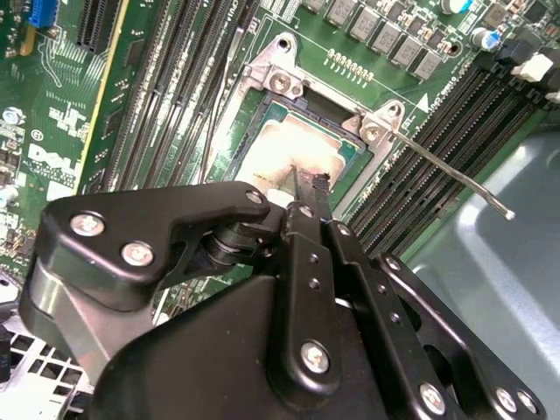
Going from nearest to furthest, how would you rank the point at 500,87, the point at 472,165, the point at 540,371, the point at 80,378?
1. the point at 540,371
2. the point at 500,87
3. the point at 472,165
4. the point at 80,378

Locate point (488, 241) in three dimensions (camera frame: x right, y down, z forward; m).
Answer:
(0.100, 0.016, 0.164)

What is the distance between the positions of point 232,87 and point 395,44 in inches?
2.67

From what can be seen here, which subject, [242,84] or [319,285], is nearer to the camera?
[319,285]

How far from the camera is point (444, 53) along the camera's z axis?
141 millimetres

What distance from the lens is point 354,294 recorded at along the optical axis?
9.7 cm

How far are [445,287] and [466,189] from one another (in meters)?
0.051

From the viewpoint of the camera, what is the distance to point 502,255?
154mm

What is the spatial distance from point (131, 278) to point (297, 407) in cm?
3.8

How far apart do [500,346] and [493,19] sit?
0.418ft

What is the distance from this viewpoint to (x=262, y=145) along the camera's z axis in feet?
0.507

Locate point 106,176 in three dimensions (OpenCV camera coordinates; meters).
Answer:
(-0.082, -0.015, 0.163)

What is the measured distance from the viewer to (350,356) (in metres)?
0.077

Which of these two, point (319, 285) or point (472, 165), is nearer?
point (319, 285)

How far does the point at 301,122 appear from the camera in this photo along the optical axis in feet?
0.490

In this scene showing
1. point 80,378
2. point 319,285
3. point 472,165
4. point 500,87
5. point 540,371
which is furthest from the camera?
point 80,378

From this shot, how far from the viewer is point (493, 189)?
0.172 meters

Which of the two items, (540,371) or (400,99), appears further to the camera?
(400,99)

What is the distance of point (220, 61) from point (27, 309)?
110 millimetres

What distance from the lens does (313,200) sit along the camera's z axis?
0.143 m

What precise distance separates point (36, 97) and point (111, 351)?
0.138 meters

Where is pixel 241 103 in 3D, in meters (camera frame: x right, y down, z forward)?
(-0.017, -0.046, 0.151)

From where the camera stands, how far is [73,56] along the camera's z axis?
14.1 centimetres
